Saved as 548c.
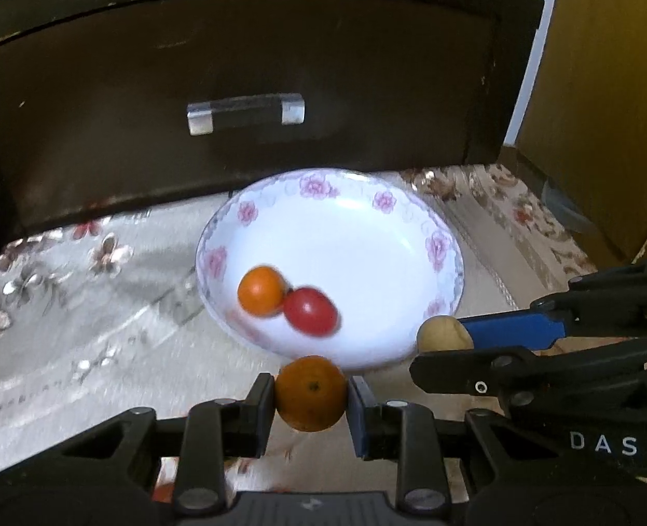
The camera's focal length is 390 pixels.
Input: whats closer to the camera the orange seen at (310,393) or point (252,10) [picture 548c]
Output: The orange seen at (310,393).
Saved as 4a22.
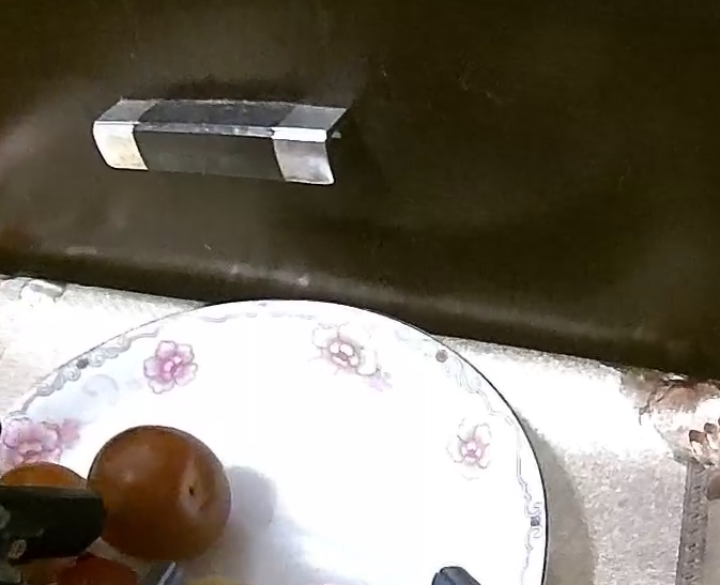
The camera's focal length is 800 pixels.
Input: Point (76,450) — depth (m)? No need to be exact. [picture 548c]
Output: Around 0.06 m.
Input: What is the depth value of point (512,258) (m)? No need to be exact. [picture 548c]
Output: Around 0.31 m.
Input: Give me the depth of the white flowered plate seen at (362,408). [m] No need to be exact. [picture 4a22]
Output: Around 0.25 m.
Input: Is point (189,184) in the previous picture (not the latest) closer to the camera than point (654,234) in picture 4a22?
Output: Nope.
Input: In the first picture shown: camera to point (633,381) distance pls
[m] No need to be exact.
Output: Around 0.08 m.
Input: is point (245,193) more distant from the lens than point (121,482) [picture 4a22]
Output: Yep.
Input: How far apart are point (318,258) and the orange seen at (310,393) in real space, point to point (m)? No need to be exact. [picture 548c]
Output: Around 0.16 m.
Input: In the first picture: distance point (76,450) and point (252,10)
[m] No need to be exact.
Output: Around 0.28 m.
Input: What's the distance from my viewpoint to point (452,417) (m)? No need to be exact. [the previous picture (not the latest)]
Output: Around 0.21 m.
